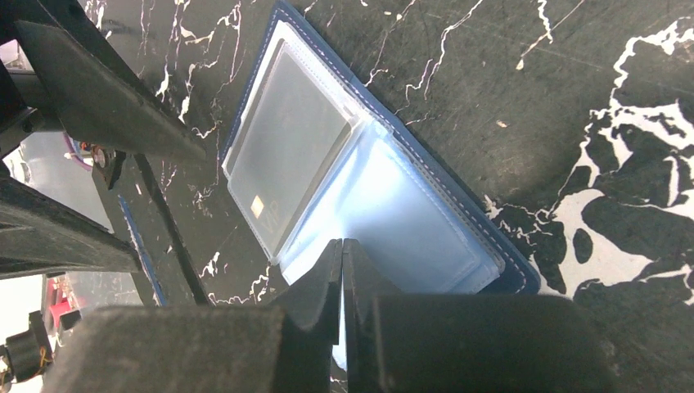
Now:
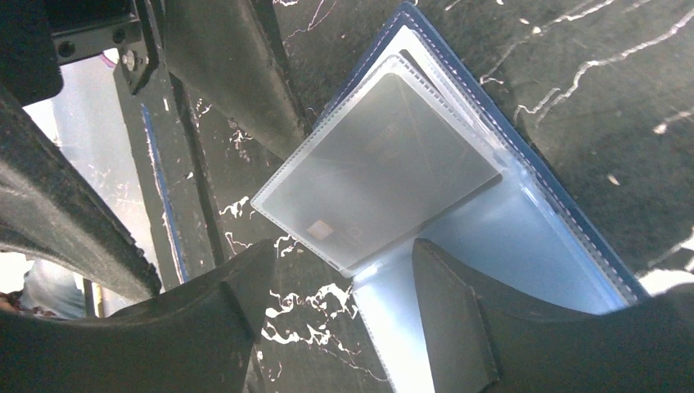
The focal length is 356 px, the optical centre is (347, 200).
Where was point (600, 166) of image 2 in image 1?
[486, 115]
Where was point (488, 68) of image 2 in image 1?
[373, 62]
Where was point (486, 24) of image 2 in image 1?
[360, 26]
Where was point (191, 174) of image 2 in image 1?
[170, 248]
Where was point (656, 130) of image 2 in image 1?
[517, 67]
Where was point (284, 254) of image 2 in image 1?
[260, 297]
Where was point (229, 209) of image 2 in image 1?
[206, 269]
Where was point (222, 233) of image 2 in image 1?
[207, 297]
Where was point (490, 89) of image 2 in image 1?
[380, 79]
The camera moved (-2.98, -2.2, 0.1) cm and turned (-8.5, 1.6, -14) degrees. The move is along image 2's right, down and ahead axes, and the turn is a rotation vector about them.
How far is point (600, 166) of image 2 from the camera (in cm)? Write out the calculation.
Same point in image 1: (486, 115)
Lens distortion: small
Without the rotation = (486, 115) rotated by (8.5, -1.6, 14) degrees = (503, 95)
Parallax in x = 503 − 600 = -97 px
Pixels from centre = 503 − 347 = 156 px
Depth = (focal length × move right − pixels from centre × move ahead) ÷ parallax = (356 × (-2.98) − 156 × 0.1) ÷ (-97) = (-1060.88 − 15.6) ÷ (-97) = -1076.48 ÷ (-97) = 11.1 cm
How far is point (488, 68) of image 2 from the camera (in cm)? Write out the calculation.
Same point in image 1: (373, 62)
Lens distortion: small
Without the rotation = (373, 62) rotated by (8.5, -1.6, 14) degrees = (406, 8)
Parallax in x = 406 − 488 = -82 px
Pixels from centre = 406 − 347 = 59 px
Depth = (focal length × move right − pixels from centre × move ahead) ÷ parallax = (356 × (-2.98) − 59 × 0.1) ÷ (-82) = (-1060.88 − 5.9) ÷ (-82) = -1066.78 ÷ (-82) = 13.0 cm
